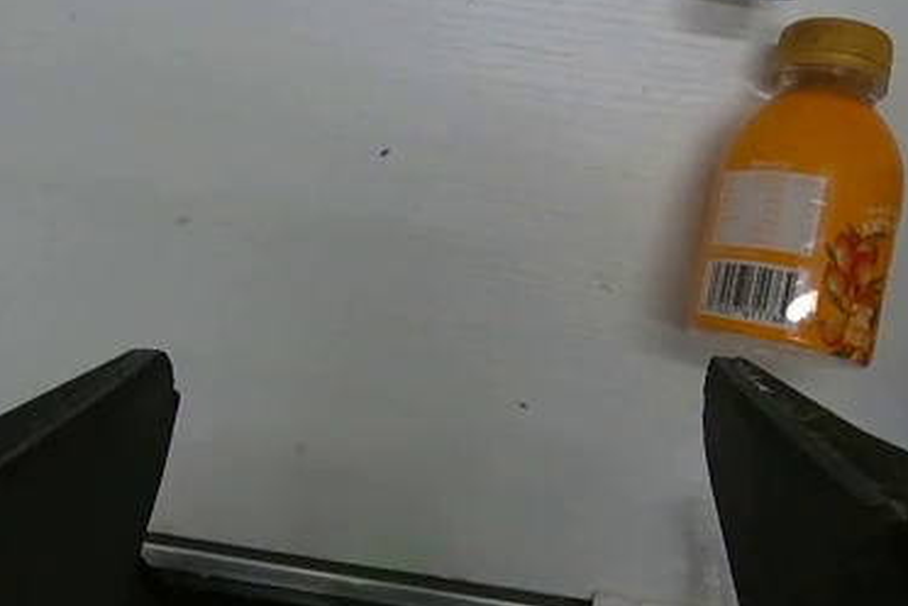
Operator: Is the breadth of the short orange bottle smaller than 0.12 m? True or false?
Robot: true
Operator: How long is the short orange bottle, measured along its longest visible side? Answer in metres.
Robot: 0.115 m
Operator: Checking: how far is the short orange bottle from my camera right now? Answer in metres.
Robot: 0.310 m
